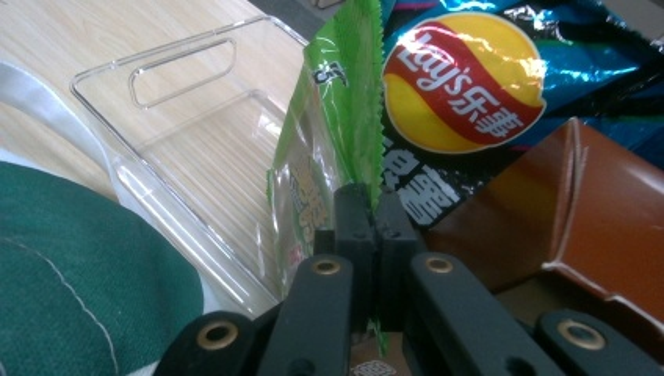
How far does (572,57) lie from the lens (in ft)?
0.38

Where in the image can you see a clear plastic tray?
(188, 132)

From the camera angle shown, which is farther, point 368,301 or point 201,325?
point 368,301

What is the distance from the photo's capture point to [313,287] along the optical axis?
0.06 meters

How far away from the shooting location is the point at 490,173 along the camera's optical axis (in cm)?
14.2

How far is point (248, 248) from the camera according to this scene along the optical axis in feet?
0.80

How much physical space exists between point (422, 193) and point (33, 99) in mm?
221

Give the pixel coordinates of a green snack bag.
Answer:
(337, 132)

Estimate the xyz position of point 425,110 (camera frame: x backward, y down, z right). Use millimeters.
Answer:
(-135, -31, 37)

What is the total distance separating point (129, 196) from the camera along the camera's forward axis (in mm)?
231

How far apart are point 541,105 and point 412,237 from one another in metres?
0.08

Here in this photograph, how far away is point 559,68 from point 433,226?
2.95 inches

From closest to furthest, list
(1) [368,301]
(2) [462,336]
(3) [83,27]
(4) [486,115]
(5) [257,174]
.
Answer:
(2) [462,336], (1) [368,301], (4) [486,115], (5) [257,174], (3) [83,27]

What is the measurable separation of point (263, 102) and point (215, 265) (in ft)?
0.53

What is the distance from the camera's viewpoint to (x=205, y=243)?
235 millimetres

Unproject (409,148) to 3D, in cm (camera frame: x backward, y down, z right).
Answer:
(-14.7, -1.8, 3.4)

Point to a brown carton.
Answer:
(581, 212)

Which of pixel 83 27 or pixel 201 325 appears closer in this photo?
pixel 201 325

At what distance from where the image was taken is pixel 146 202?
0.24m

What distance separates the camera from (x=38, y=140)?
0.793 feet
